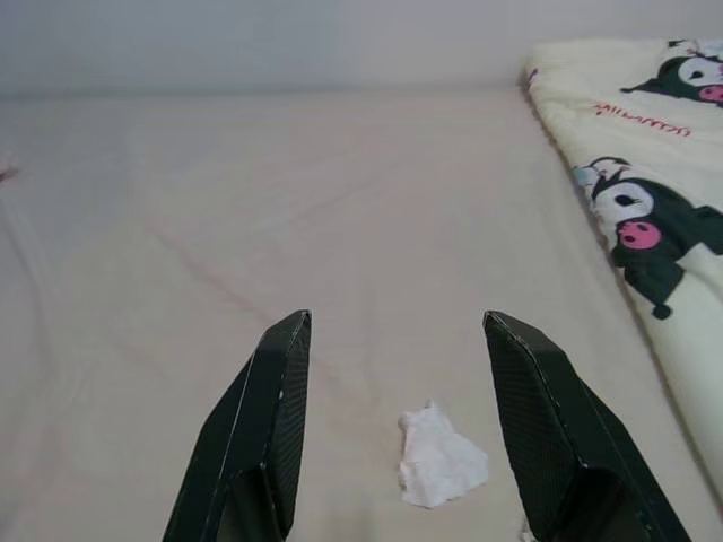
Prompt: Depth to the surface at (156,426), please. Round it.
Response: It's roughly 42 centimetres from the lens.

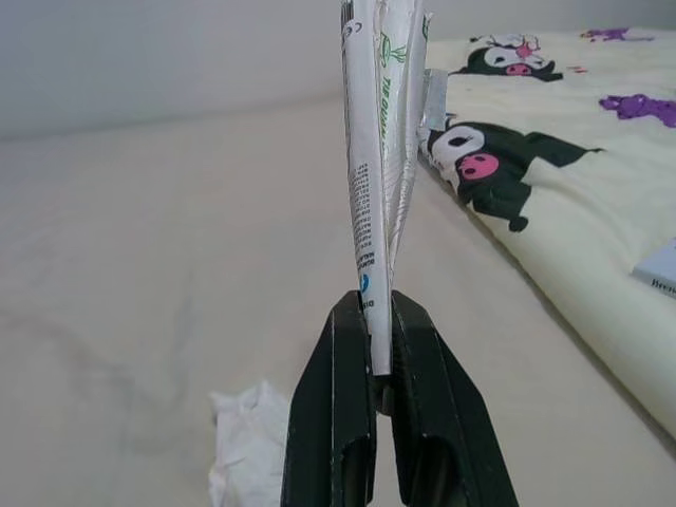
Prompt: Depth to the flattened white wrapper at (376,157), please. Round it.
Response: It's roughly 11 centimetres from the lens.

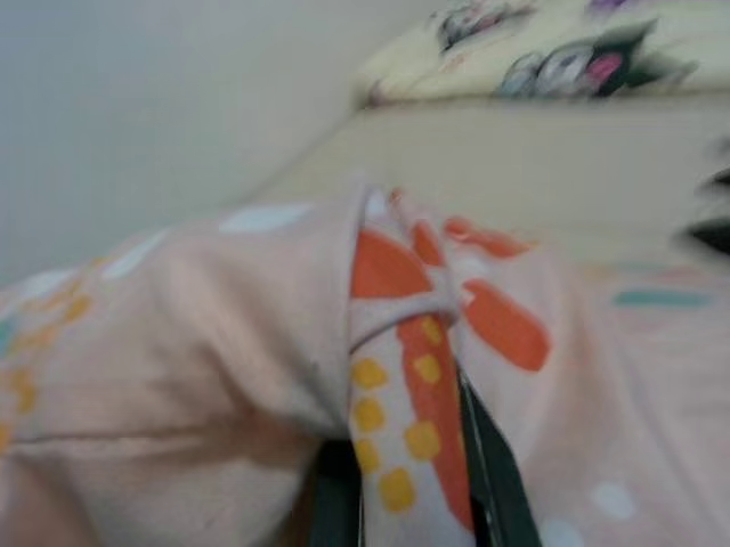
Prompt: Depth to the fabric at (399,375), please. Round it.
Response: It's roughly 7 centimetres from the lens.

